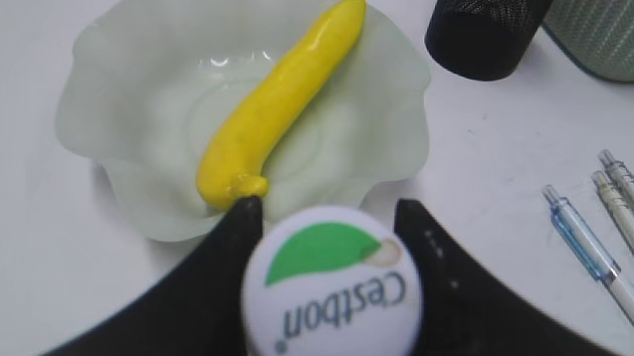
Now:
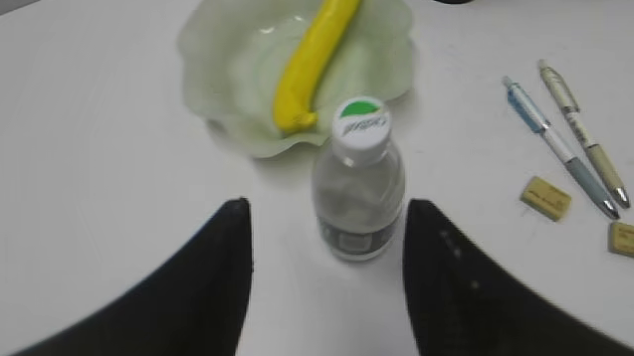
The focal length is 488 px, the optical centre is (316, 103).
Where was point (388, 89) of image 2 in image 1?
[383, 169]
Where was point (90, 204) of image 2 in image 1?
out of view
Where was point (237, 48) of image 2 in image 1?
[169, 77]
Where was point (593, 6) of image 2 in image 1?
out of view
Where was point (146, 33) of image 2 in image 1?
[46, 38]
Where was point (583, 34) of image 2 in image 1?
out of view
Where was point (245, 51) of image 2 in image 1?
[180, 84]
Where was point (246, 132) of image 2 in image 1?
[143, 198]
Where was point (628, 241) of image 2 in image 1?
out of view
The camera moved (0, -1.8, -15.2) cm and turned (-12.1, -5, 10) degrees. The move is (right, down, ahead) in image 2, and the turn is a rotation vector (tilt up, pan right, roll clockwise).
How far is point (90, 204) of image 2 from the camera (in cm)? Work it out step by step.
Same point in image 1: out of view, so can't triangulate
Depth ≈ 41.7 cm
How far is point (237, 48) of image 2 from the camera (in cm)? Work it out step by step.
Same point in image 1: (169, 77)
Lens distortion: small
Corrected for the turn = (169, 77) rotated by (12.1, 5, -10) degrees = (200, -4)
Parallax in y = -4 − 48 = -52 px
Pixels from centre = -4 − 103 = -107 px
Depth = (focal length × move down − pixels from centre × move ahead) ÷ parallax = (488 × (-1.8) − (-107) × (-15.2)) ÷ (-52) = (-878.4 − 1626.4) ÷ (-52) = -2504.8 ÷ (-52) = 48.2 cm
